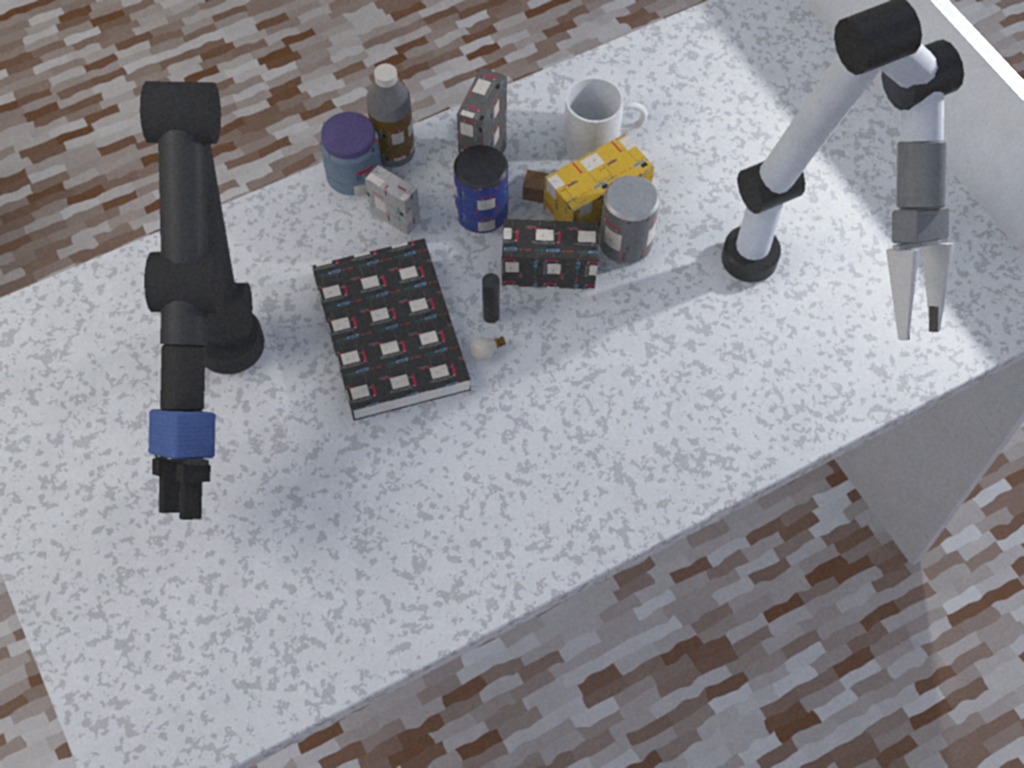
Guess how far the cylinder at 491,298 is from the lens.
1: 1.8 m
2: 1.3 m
1: 1.8 m
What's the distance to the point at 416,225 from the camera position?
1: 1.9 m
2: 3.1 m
1: 1.9 m
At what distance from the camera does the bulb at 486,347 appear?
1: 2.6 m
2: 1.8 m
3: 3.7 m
2: 1.8 m
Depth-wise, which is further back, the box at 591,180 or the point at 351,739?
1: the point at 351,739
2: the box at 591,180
1: the point at 351,739
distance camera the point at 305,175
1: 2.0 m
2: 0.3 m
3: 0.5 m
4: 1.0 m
1: 2.0 m
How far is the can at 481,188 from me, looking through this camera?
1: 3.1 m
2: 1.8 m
2: 1.8 m
